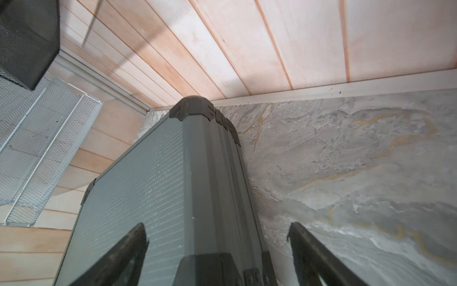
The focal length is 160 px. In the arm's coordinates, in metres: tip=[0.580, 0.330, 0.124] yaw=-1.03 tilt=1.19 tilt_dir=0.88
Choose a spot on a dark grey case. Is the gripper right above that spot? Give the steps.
Dark grey case: pixel (175, 185)
Spot straight below the gripper: (282, 243)
Gap right in the picture ≈ -0.046 m
Gap up in the picture ≈ 0.036 m
Picture right, in the arm's axes = (cos(yaw), sin(yaw)) = (cos(-1.03), sin(-1.03)) = (0.515, -0.857)
Picture up, in the arm's axes = (-sin(yaw), cos(yaw)) = (0.857, 0.515)
Move = gap right × picture right + gap up × picture up = -0.046 × (0.515, -0.857) + 0.036 × (0.857, 0.515) = (0.007, 0.058) m
Target = tip + move = (0.580, 0.330) + (0.007, 0.058) = (0.587, 0.388) m
Length of the move = √(0.007² + 0.058²) = 0.058 m
Lined up (within 0.02 m)? 0.058 ≥ 0.02, so no
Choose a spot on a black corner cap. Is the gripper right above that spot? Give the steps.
Black corner cap: pixel (194, 104)
Spot straight below the gripper: (282, 243)
Gap right in the picture ≈ -0.032 m
Gap up in the picture ≈ 0.116 m
Picture right, in the arm's axes = (cos(yaw), sin(yaw)) = (cos(-1.03), sin(-1.03)) = (0.515, -0.857)
Picture up, in the arm's axes = (-sin(yaw), cos(yaw)) = (0.857, 0.515)
Move = gap right × picture right + gap up × picture up = -0.032 × (0.515, -0.857) + 0.116 × (0.857, 0.515) = (0.083, 0.087) m
Target = tip + move = (0.580, 0.330) + (0.083, 0.087) = (0.663, 0.417) m
Length of the move = √(0.083² + 0.087²) = 0.120 m
Lined up (within 0.02 m)? 0.120 ≥ 0.02, so no
